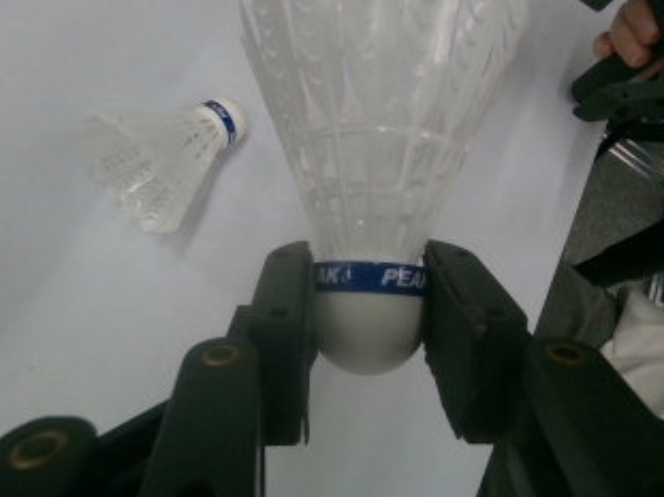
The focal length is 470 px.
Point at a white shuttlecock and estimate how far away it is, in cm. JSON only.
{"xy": [154, 148], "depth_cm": 19.4}
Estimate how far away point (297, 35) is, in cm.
8.0
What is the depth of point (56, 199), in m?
0.23
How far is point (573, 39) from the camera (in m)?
0.37
